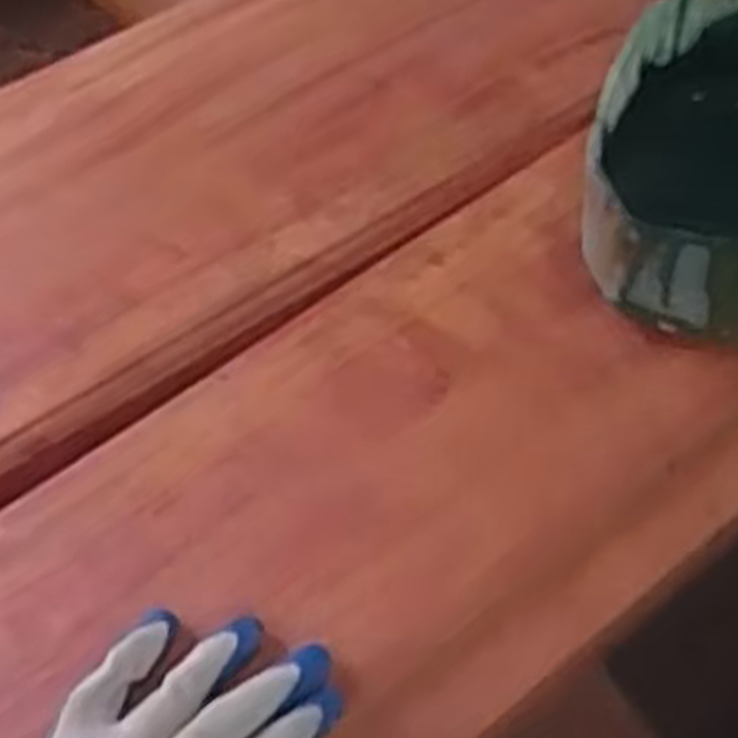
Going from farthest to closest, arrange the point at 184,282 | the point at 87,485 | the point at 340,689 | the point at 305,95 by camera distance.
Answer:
1. the point at 305,95
2. the point at 184,282
3. the point at 87,485
4. the point at 340,689

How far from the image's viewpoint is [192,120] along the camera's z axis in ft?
2.553

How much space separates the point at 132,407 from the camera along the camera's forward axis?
66.3 centimetres

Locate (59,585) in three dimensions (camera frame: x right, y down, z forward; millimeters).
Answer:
(-147, 104, 599)

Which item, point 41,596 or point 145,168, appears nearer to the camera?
point 41,596

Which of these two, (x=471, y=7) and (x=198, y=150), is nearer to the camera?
(x=198, y=150)

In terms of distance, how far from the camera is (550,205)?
2.369ft

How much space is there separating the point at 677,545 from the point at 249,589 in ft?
0.693

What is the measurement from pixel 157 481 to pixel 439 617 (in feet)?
0.522

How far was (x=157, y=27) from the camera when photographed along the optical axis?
85.9 cm

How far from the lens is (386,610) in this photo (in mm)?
581

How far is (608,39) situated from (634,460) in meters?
0.326

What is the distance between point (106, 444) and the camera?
649 mm

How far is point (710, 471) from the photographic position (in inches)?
24.49

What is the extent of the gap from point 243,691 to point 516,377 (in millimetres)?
217

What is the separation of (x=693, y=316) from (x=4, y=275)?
1.232ft

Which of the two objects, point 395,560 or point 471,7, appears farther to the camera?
point 471,7

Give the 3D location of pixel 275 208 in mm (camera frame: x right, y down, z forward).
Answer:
(-53, -91, 732)

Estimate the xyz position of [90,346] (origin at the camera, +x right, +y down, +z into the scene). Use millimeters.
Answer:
(-147, -11, 680)

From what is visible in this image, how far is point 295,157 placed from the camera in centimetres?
76.4

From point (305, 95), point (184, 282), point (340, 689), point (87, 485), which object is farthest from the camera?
point (305, 95)

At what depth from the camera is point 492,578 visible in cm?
58.6
